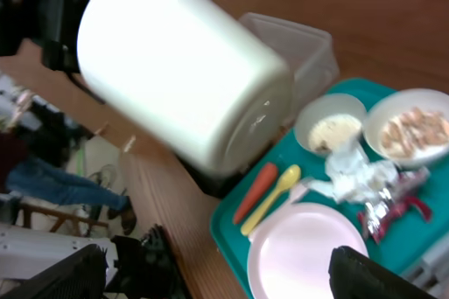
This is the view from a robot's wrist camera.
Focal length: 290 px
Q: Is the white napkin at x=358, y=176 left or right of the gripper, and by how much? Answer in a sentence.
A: The side offset from the fingertips to the white napkin works out to 20.7 centimetres right.
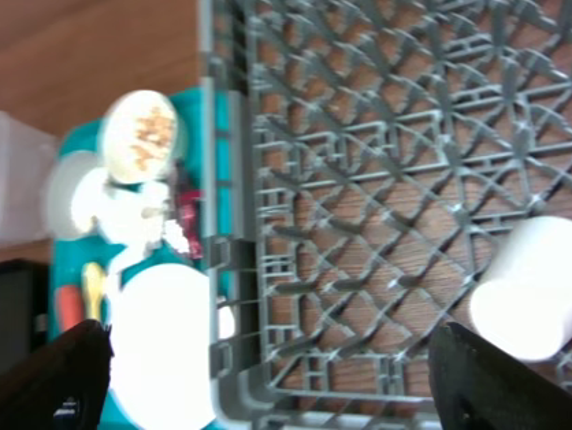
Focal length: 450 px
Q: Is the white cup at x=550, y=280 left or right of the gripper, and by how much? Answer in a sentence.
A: The side offset from the fingertips to the white cup at x=550, y=280 works out to 17.5 centimetres right.
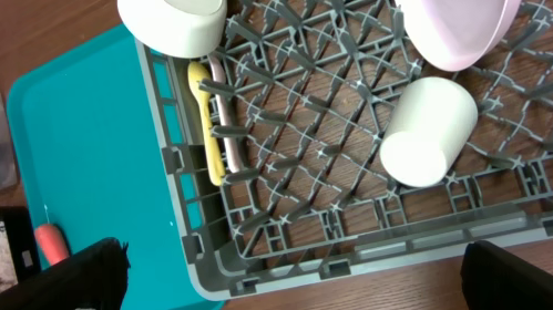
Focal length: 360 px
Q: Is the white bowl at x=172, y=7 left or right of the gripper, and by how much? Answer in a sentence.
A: The side offset from the fingertips to the white bowl at x=172, y=7 works out to 12.4 centimetres left.
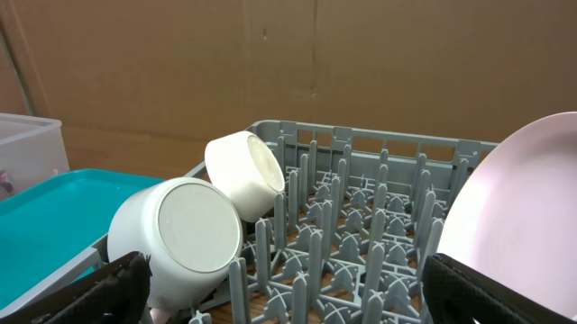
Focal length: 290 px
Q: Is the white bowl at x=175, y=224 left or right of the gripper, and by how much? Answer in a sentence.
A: The side offset from the fingertips to the white bowl at x=175, y=224 works out to 9.1 centimetres left.
